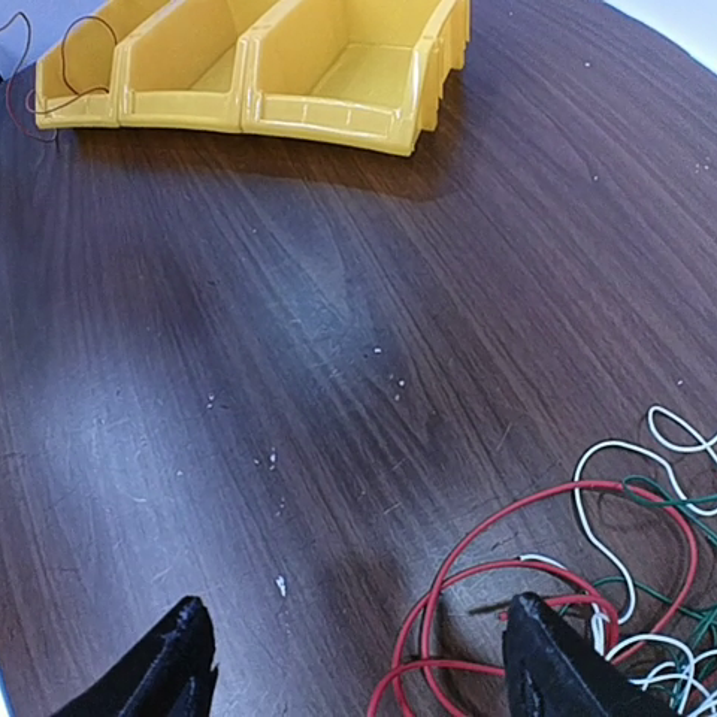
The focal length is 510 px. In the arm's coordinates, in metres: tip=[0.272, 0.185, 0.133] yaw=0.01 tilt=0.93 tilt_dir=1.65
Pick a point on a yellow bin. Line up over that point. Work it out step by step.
Yellow bin: at (182, 63)
Spot straight below the gripper: (389, 620)
Gap right in the picture ≈ -0.154 m
Gap up in the picture ≈ 0.413 m
Picture right, in the arm's axes = (cos(yaw), sin(yaw)) = (cos(0.01), sin(0.01)) = (1.000, 0.010)
Picture up, in the arm's axes = (-sin(yaw), cos(yaw)) = (-0.010, 1.000)
Move = gap right · picture right + gap up · picture up = -0.154 · (1.000, 0.010) + 0.413 · (-0.010, 1.000) = (-0.158, 0.411) m
New position = tip + move = (0.272, 0.185) + (-0.158, 0.411) = (0.114, 0.596) m
Length of the move = √((-0.158)² + 0.411²) = 0.440 m
Lined up before the move (within 0.02 m)? 0.440 ≥ 0.02, so no
